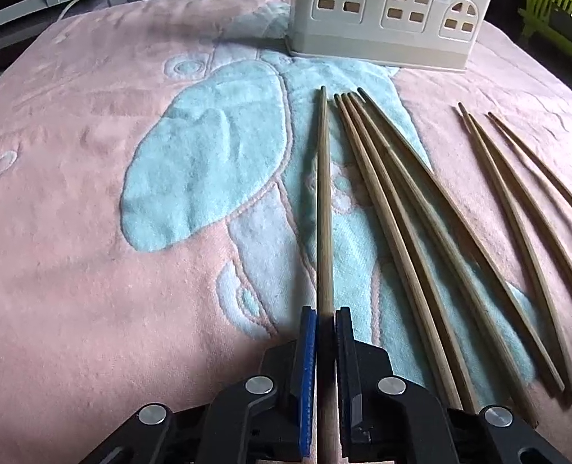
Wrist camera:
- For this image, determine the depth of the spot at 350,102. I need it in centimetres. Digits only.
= 23.0
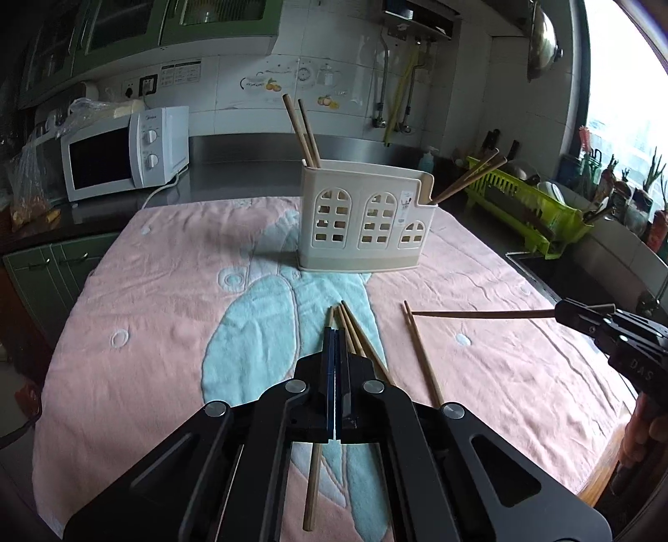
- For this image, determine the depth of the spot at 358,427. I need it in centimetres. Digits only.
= 6.8
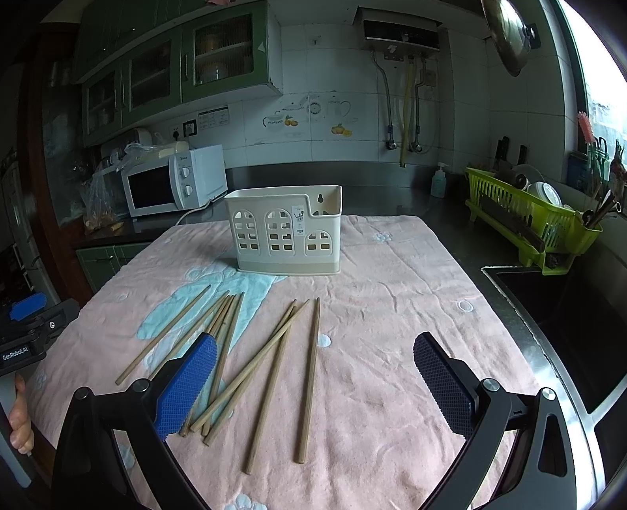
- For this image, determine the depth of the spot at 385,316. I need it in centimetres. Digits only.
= 32.1
